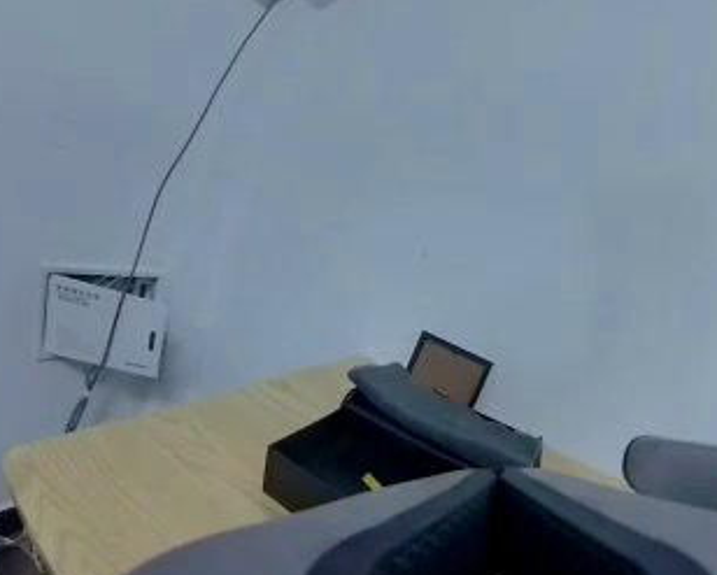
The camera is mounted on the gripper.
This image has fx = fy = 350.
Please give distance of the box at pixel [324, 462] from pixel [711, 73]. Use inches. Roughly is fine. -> 37 in
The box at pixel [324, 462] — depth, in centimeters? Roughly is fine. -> 39 cm
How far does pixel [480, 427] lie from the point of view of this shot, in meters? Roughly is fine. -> 0.41 m
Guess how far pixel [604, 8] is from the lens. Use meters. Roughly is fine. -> 0.49 m
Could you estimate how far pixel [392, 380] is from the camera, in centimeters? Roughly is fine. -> 47 cm
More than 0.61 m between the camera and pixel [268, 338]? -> yes
